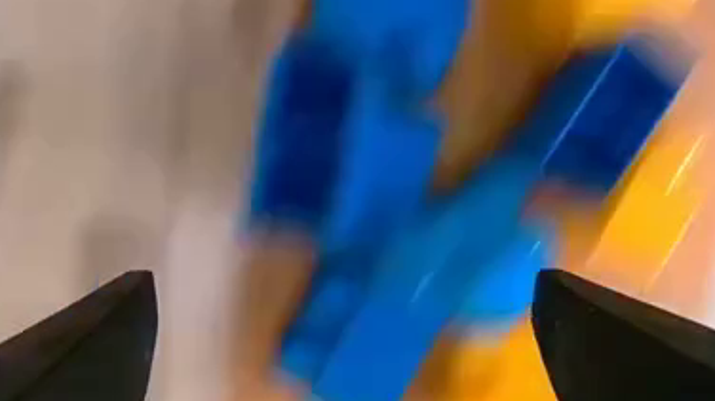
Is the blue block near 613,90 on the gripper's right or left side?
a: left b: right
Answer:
b: right
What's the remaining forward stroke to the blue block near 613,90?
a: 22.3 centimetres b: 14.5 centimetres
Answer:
b: 14.5 centimetres
